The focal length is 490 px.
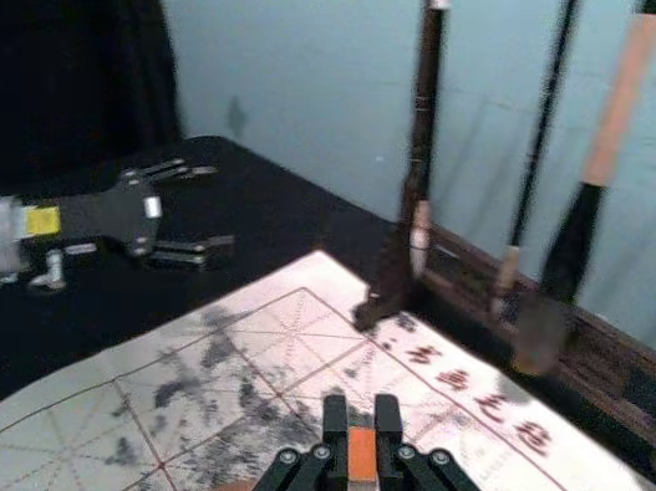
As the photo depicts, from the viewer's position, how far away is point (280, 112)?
718mm

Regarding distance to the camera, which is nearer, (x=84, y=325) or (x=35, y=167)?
(x=84, y=325)

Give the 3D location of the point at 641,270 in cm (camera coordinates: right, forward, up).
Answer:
(25.6, 39.2, -2.0)

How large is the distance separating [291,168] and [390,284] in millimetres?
354

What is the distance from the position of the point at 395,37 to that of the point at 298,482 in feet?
1.574

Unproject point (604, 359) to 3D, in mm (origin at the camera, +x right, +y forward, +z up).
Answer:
(174, 302, -72)

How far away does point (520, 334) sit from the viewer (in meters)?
0.314

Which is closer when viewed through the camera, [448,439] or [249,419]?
[448,439]

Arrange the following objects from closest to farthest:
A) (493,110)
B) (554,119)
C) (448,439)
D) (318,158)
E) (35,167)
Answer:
(448,439) < (554,119) < (493,110) < (318,158) < (35,167)

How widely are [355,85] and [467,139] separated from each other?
6.55 inches

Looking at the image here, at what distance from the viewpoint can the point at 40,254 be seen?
0.357m

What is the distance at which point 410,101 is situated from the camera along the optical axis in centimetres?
52.1

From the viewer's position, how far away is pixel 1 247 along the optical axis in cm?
33.8

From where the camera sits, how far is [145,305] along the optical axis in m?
0.488

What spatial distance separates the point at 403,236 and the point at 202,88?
61.3cm

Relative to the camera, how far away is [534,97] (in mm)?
412

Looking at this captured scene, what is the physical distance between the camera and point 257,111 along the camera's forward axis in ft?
2.511

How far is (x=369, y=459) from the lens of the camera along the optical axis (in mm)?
141

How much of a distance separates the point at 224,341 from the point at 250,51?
0.464 meters

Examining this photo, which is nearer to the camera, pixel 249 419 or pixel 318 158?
pixel 249 419

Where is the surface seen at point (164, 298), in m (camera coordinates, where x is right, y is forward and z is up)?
(-0.164, 0.495, -0.054)

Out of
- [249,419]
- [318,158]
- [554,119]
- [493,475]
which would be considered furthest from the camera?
[318,158]

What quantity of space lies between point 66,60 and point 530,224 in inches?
32.28
